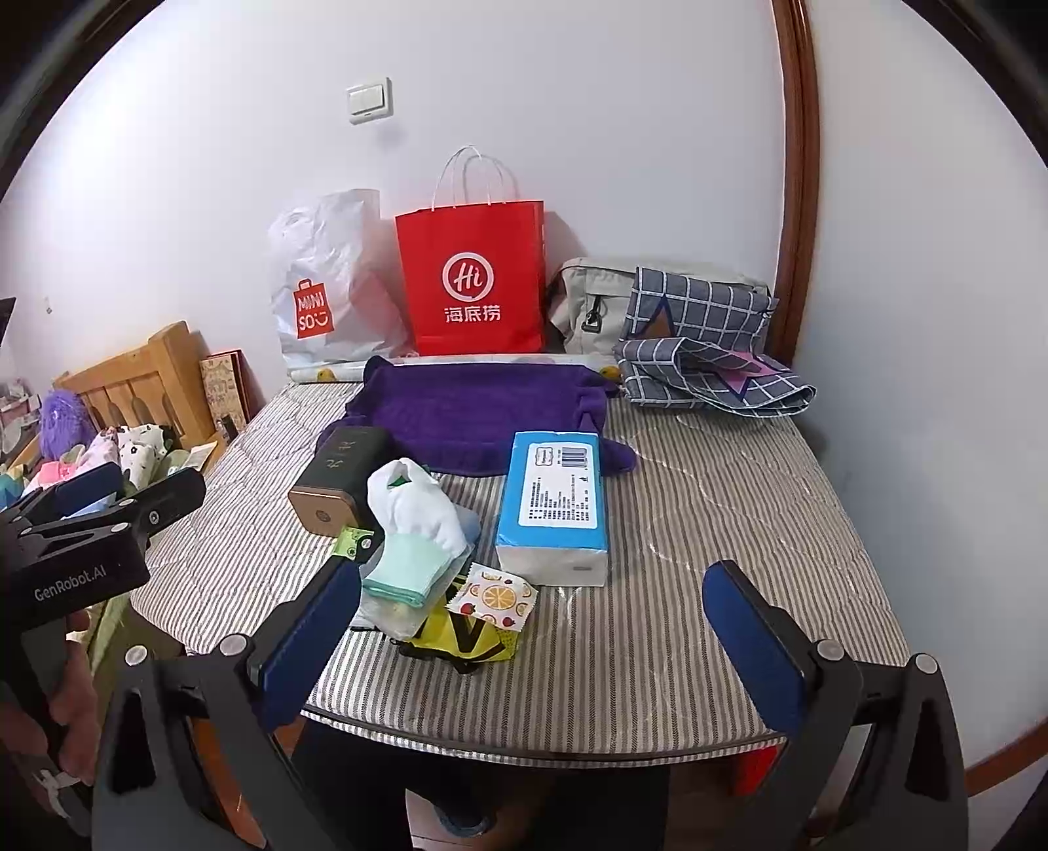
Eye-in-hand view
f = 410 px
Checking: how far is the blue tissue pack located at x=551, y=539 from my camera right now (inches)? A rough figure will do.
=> 12 inches.
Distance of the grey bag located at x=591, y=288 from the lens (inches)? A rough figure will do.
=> 24 inches.
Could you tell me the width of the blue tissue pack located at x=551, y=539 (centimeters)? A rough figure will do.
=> 9 centimeters.
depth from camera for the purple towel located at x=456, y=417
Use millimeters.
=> 556 millimeters.
